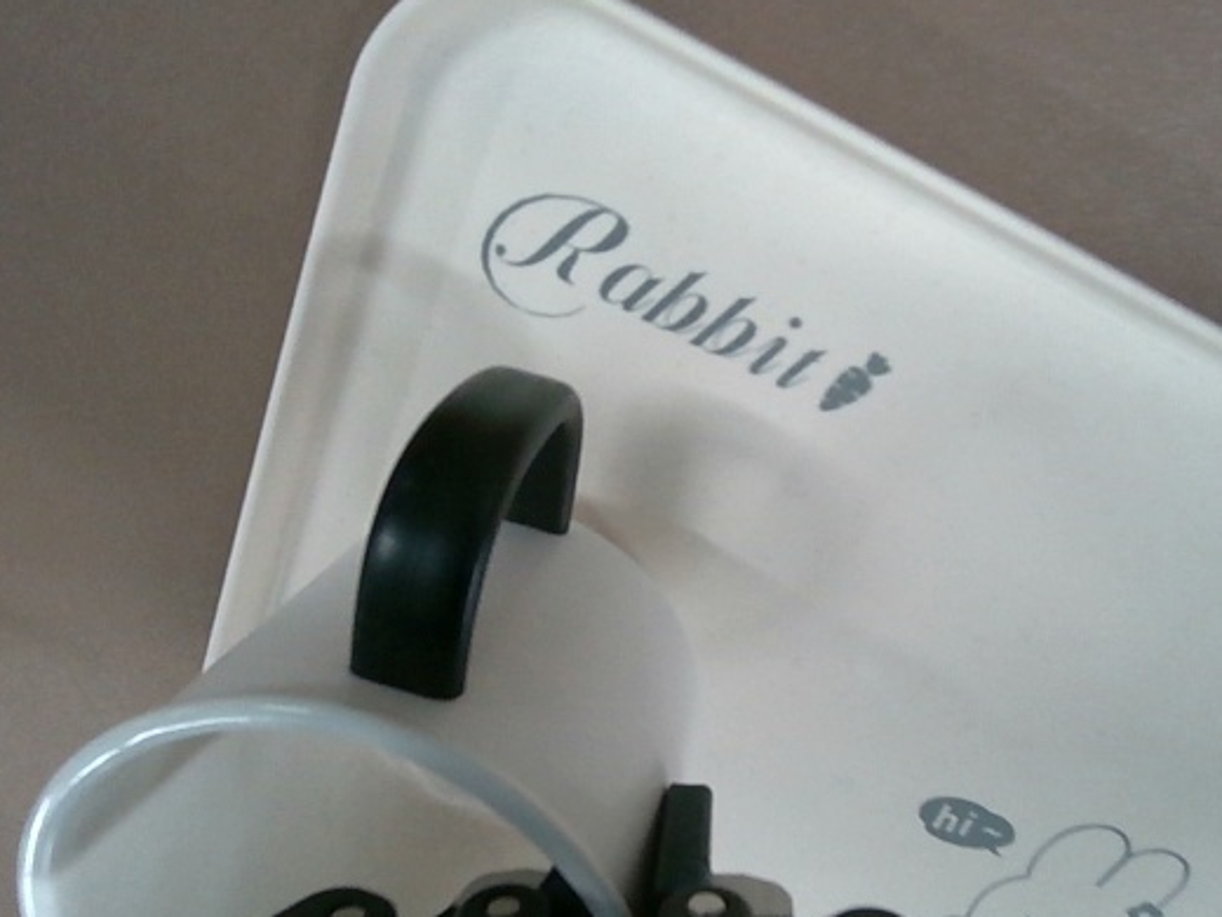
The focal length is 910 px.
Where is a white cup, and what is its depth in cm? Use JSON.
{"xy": [287, 779], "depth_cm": 18.1}
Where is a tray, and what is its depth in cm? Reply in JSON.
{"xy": [1061, 598], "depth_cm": 21.4}
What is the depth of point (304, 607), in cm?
13.4
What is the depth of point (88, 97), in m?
0.184
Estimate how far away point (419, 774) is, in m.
0.200
